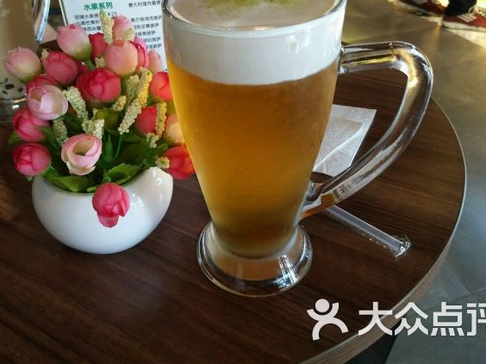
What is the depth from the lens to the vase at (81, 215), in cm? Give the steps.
Opposite edges: (33, 207), (173, 194)
Actual size across the view ~ 10.4 cm
Apparent size = sqrt((173 - 33)**2 + (207 - 194)**2) = 141 px
Focal length ~ 450 px
Distance from the camera = focal length * actual size / apparent size = 450 * 10.4 / 141 = 33.2 cm
